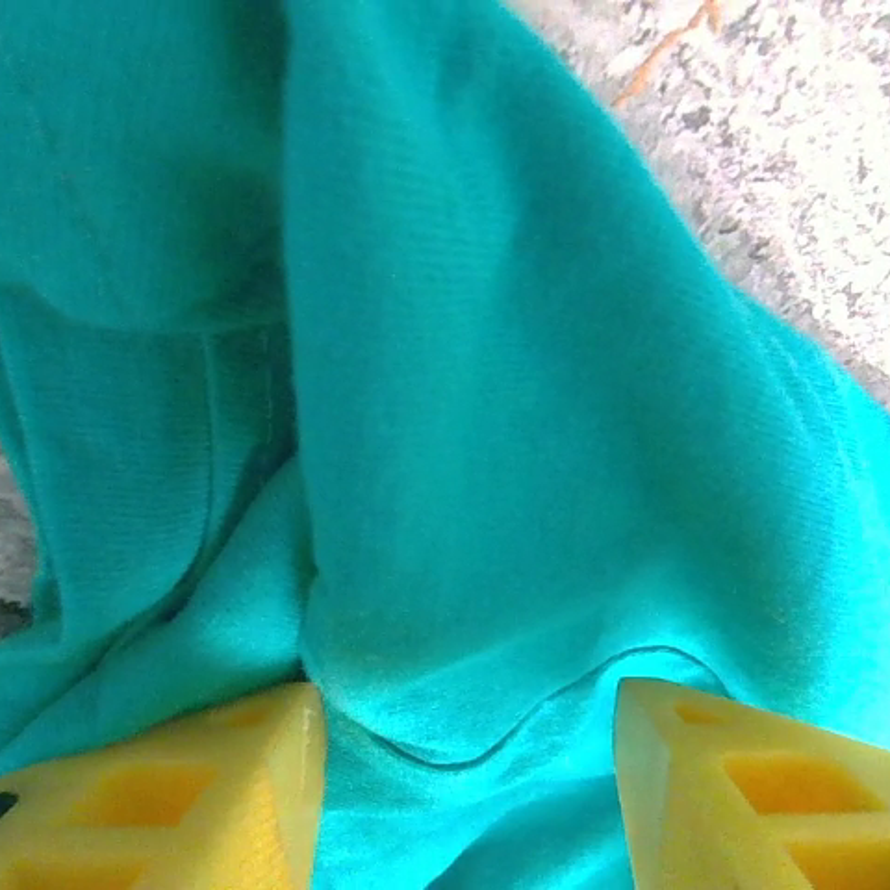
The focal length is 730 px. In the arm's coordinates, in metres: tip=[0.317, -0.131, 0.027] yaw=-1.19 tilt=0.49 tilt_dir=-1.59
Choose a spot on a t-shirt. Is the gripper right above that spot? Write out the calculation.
T-shirt: pixel (503, 371)
Spot straight below the gripper: (455, 701)
Offset right in the picture ≈ 0.008 m
Offset up in the picture ≈ 0.045 m
Picture right, in the arm's axes = (cos(yaw), sin(yaw)) = (cos(-1.19), sin(-1.19)) = (0.372, -0.928)
Picture up, in the arm's axes = (-sin(yaw), cos(yaw)) = (0.928, 0.372)
Move = offset right · picture right + offset up · picture up = 0.008 · (0.372, -0.928) + 0.045 · (0.928, 0.372) = (0.045, 0.009) m
Goal = tip + move = (0.317, -0.131) + (0.045, 0.009) = (0.362, -0.122) m
Distance to move = √(0.045² + 0.009²) = 0.046 m
Lined up (within 0.02 m)? 0.046 ≥ 0.02, so no
